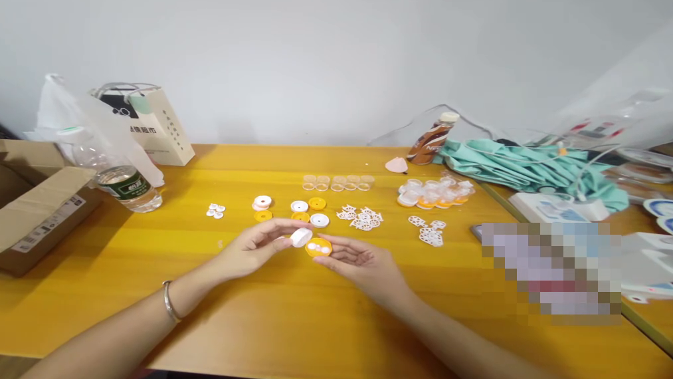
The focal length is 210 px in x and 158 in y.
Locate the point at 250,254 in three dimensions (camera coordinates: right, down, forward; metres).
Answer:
(-0.096, 0.099, 0.227)

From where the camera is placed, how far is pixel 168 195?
0.39 m

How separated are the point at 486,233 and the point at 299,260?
31.1cm

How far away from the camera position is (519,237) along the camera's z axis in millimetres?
416

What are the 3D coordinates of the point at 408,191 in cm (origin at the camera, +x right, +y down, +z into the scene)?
(13.3, 0.4, 46.6)

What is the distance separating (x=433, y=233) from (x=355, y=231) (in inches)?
5.21

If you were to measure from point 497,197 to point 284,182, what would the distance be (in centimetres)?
45.3

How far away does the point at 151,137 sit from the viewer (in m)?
0.38

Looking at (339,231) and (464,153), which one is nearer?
(339,231)

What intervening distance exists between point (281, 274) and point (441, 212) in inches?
13.59

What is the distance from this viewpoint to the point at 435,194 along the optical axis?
1.538 ft

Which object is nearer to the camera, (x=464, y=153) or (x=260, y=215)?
(x=260, y=215)

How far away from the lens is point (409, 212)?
47.1 centimetres

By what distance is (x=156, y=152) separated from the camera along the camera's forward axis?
1.409 feet

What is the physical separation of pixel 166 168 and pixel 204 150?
13.2cm

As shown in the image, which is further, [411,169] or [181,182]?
[411,169]

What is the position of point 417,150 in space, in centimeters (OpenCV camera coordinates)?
(19.0, -13.0, 58.4)

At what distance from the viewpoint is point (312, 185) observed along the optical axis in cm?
47.7

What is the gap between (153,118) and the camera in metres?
0.34

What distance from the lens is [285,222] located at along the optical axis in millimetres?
258

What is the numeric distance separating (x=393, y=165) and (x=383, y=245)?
0.955 ft
